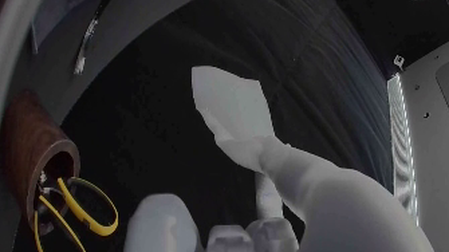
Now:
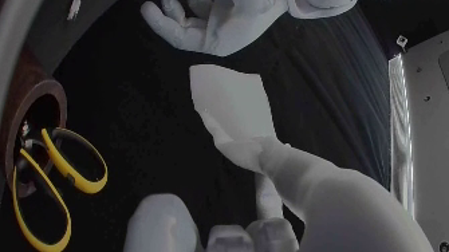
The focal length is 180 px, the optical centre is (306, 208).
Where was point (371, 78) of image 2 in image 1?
[370, 101]
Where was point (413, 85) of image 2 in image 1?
[412, 103]
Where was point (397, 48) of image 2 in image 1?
[395, 69]
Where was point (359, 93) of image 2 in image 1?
[359, 117]
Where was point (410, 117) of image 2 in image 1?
[411, 135]
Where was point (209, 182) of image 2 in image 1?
[212, 216]
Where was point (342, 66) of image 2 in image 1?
[340, 93]
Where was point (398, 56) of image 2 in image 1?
[396, 76]
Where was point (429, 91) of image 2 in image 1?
[428, 108]
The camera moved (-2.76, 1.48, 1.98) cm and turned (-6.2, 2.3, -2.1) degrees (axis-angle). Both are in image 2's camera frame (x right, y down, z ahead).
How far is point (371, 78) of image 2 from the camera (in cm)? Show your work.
In image 1: (370, 101)
Lens distortion: too large to triangulate
Estimated depth ≈ 164.9 cm
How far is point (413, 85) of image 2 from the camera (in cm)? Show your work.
In image 1: (412, 103)
Lens distortion: too large to triangulate
Estimated depth ≈ 183.8 cm
